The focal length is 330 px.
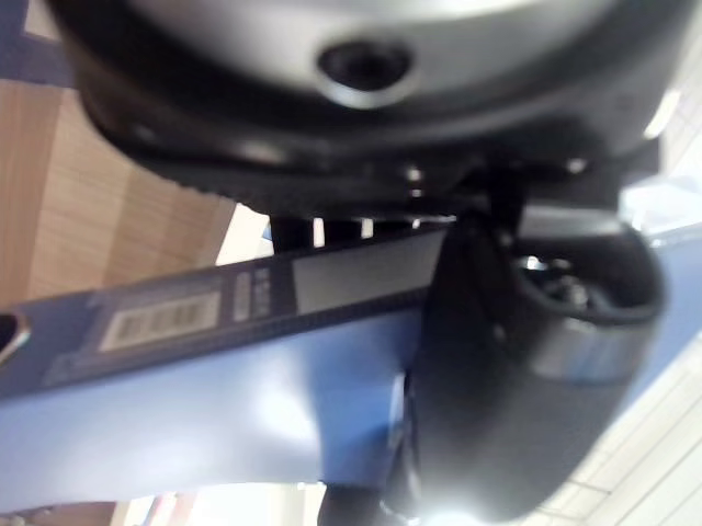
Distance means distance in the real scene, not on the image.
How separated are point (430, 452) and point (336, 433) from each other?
1.39 inches

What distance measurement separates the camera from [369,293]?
81 mm

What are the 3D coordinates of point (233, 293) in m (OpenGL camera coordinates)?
(-0.035, -0.002, -0.085)

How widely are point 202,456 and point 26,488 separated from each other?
0.143 ft

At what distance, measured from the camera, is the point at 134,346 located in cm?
7.6

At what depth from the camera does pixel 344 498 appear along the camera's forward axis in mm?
117

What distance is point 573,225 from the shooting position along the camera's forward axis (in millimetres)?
54

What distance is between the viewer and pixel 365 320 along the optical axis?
0.252 feet

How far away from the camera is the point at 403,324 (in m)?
0.078

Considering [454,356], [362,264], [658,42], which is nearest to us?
[658,42]

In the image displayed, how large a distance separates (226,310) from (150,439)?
4.2 centimetres

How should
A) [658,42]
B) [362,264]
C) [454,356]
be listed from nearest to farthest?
[658,42]
[454,356]
[362,264]

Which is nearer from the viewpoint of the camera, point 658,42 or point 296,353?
point 658,42

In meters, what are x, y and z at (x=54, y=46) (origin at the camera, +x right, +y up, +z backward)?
(-0.460, 0.351, -0.461)

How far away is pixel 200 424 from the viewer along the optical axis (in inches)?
3.45

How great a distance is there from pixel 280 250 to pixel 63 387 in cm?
6.1

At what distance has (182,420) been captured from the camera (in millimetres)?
85

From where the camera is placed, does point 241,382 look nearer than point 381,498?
Yes

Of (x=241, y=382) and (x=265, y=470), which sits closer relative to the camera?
(x=241, y=382)

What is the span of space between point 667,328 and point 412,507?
8.1 centimetres

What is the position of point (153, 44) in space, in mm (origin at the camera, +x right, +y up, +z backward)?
(-31, 35, -47)

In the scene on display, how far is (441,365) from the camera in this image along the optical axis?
6.7 centimetres

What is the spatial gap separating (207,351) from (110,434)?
0.122ft
